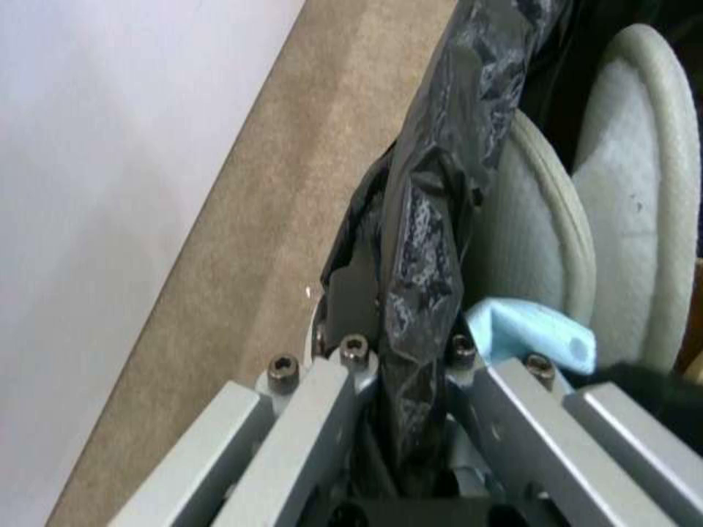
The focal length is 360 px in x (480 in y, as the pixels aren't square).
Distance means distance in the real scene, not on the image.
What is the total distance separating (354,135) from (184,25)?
0.349 metres

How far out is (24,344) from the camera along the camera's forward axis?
1.061ft

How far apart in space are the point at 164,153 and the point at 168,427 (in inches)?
10.34

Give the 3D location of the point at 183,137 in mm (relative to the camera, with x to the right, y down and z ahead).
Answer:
(-225, -126, 484)

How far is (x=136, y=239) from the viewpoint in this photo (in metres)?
0.442

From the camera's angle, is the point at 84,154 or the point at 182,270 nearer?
the point at 84,154

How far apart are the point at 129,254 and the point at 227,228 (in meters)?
0.165

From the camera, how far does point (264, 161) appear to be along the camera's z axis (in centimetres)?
64.4

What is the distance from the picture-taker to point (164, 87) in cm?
41.5

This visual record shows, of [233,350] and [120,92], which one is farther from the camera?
[233,350]

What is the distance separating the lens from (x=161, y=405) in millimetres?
471

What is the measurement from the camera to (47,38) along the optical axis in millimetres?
266

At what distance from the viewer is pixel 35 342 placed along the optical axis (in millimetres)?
335

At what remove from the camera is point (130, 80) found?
362mm

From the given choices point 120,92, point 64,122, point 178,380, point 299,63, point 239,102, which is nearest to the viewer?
point 64,122

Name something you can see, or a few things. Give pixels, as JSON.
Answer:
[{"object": "pale-blue mask", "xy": [534, 337]}, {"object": "black bag", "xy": [433, 242]}]

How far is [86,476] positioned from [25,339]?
178 millimetres

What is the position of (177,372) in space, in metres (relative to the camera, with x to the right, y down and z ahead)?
(-0.235, 0.113, 0.489)
